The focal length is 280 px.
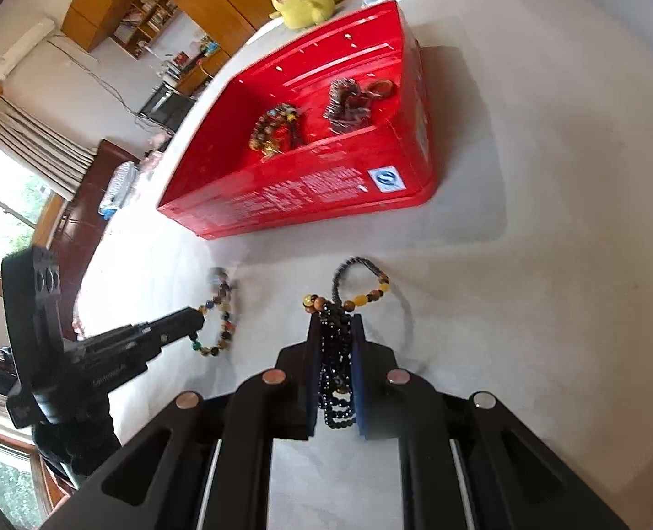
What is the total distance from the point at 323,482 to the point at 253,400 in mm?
112

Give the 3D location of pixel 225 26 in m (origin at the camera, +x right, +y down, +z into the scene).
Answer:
(-0.824, -1.872, 1.507)

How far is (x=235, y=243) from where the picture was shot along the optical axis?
255mm

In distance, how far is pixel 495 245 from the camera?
0.434 feet

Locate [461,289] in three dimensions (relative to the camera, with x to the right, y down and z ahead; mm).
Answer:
(71, 13, 135)

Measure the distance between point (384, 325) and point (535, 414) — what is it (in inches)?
3.81

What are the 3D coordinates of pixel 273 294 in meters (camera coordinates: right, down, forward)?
(-0.039, 0.022, 0.205)

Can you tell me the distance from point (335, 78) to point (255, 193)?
0.215 metres

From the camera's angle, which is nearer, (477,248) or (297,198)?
(477,248)

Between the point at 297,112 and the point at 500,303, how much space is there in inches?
10.82

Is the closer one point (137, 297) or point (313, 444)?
point (313, 444)

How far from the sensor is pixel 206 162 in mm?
292

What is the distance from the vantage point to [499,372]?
0.109 meters

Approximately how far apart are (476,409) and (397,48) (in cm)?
34.0

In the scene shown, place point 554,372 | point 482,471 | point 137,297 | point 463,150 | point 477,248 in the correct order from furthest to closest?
point 137,297 > point 463,150 > point 477,248 > point 554,372 > point 482,471

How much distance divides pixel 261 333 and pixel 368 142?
14.7 cm

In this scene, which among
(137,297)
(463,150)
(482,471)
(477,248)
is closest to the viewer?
(482,471)

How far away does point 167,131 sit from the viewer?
2.107 m

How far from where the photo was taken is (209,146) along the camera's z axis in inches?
11.61

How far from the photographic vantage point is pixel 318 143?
134 millimetres

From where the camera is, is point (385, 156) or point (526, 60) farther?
point (526, 60)

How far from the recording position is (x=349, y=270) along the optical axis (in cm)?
17.7

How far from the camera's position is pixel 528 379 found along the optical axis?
10.0 cm
